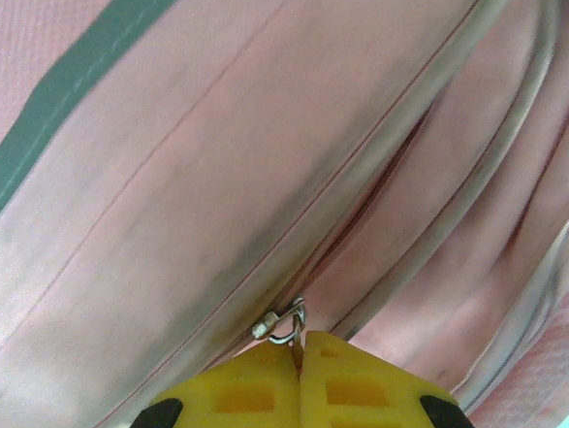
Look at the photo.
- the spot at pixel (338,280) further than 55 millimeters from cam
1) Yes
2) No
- 1) Yes
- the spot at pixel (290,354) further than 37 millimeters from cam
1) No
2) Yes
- 2) Yes
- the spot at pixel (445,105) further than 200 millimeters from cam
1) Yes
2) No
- 2) No
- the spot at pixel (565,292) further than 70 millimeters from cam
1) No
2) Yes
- 2) Yes
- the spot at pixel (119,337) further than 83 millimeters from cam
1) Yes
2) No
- 1) Yes
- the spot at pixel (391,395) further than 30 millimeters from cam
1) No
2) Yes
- 2) Yes
